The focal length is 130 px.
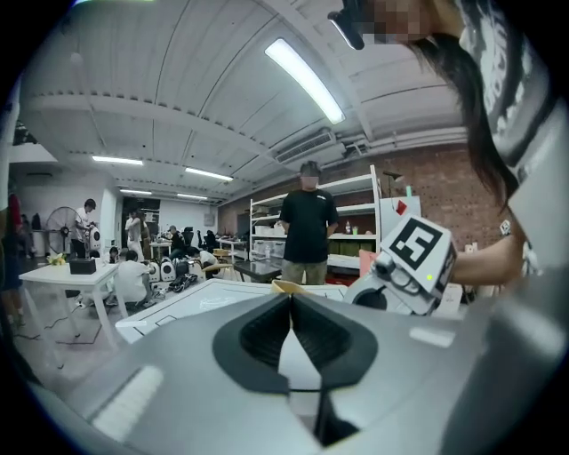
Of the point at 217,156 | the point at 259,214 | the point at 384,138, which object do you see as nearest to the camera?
the point at 384,138

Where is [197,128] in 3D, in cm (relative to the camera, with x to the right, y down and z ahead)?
(-146.6, -164.7, 169.2)

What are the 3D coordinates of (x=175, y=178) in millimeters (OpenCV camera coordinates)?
(-3772, -1677, 3675)

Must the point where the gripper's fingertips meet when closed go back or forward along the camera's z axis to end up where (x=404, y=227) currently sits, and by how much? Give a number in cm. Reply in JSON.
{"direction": "forward", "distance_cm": 3.1}

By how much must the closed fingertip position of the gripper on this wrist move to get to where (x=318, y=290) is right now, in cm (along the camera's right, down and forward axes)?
(16.9, 28.8, 56.5)

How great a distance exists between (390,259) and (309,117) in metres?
2.566

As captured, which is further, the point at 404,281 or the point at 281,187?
the point at 281,187

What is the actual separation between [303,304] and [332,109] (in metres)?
1.986

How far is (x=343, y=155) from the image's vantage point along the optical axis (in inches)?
96.47

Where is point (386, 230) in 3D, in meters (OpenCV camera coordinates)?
(1.380, 0.049, 1.595)

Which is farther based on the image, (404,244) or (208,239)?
(208,239)

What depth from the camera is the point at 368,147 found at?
1.965m

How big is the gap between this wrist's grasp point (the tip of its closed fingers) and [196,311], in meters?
0.549

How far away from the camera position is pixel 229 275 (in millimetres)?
2831

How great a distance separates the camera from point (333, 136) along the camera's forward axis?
6.775ft

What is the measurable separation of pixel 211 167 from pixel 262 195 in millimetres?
1873

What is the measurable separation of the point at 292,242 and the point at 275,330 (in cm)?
118.2

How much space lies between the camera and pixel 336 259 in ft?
6.903

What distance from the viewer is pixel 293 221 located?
4.183ft

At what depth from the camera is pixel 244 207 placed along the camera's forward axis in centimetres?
480.3

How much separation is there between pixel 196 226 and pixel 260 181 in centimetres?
332.9

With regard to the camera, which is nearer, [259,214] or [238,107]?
[238,107]

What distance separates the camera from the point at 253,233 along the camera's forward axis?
4021mm

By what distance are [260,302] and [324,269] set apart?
50.91 inches

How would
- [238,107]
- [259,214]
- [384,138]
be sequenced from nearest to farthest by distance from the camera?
1. [238,107]
2. [384,138]
3. [259,214]

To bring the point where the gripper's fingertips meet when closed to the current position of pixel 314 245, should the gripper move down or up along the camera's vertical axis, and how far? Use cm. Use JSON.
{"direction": "down", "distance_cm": 11.8}

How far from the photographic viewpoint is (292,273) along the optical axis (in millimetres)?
1253
